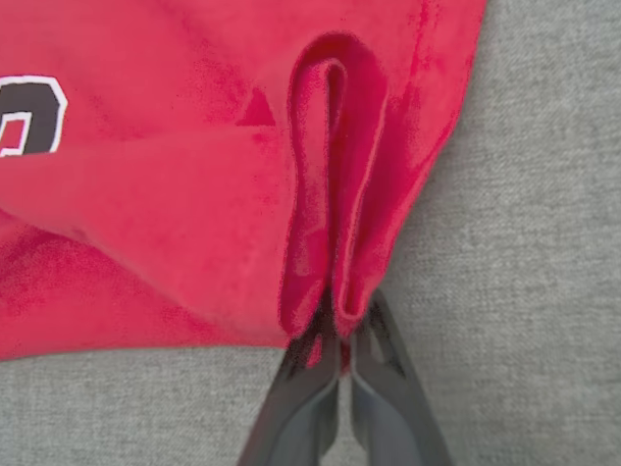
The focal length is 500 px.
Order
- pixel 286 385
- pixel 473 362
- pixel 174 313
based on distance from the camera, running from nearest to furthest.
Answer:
1. pixel 286 385
2. pixel 473 362
3. pixel 174 313

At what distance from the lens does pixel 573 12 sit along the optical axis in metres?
0.110

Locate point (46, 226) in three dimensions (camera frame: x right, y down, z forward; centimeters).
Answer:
(-7.0, -0.2, 13.8)

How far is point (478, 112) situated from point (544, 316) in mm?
47

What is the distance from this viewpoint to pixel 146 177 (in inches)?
4.84

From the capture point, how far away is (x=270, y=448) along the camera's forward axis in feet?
0.210

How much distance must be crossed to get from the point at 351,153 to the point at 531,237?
0.041m

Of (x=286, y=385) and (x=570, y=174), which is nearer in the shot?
(x=286, y=385)

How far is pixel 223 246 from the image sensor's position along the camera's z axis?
0.103 m

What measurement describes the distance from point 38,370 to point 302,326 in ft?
0.326

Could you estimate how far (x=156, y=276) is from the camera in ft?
0.363

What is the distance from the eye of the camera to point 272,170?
0.105 metres

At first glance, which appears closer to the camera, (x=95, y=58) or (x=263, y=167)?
(x=263, y=167)

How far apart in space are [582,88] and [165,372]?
0.117 metres

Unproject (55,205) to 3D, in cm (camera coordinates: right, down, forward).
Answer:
(-6.6, -0.7, 13.5)

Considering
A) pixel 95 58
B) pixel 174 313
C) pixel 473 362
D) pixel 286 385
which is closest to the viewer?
pixel 286 385

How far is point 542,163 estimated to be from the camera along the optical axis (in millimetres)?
102

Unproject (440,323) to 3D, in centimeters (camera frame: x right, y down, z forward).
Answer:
(2.7, 1.9, 10.2)

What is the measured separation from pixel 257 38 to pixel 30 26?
0.106 m

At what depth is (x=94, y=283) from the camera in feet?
0.473

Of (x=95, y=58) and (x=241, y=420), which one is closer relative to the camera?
(x=241, y=420)

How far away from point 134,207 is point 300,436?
0.075 metres

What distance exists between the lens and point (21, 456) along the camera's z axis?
143 mm
